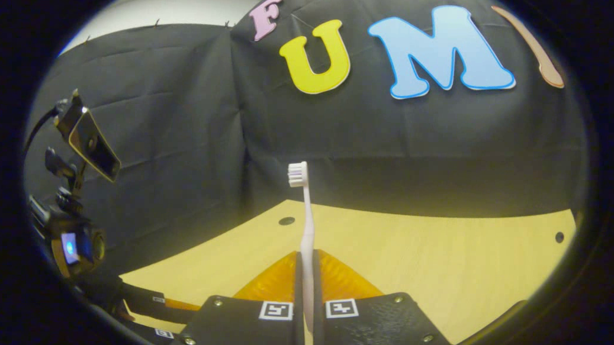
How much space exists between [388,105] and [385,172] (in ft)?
0.73

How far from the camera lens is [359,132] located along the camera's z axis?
562mm

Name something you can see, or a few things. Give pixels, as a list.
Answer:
- toothbrush [307, 239]
- mounted phone [90, 145]

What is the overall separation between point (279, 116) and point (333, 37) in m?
0.44

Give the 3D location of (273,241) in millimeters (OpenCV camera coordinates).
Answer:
(-83, 197, 449)

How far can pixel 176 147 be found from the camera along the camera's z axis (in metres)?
0.75

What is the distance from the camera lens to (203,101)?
2.650 ft

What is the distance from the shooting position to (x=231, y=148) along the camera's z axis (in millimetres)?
925

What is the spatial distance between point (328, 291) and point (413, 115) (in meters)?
0.50

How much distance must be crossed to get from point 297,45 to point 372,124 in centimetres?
48.9

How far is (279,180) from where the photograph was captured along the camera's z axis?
853mm

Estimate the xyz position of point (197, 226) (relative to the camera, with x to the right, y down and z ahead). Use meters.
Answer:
(-0.552, 0.310, 0.815)

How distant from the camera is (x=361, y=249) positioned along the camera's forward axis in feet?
1.18

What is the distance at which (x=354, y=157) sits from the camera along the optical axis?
23.32 inches

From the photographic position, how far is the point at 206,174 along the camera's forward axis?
0.84m

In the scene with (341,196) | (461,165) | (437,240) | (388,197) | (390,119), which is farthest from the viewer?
(341,196)

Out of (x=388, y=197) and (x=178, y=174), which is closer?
(x=388, y=197)

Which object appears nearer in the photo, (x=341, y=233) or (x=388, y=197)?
(x=341, y=233)
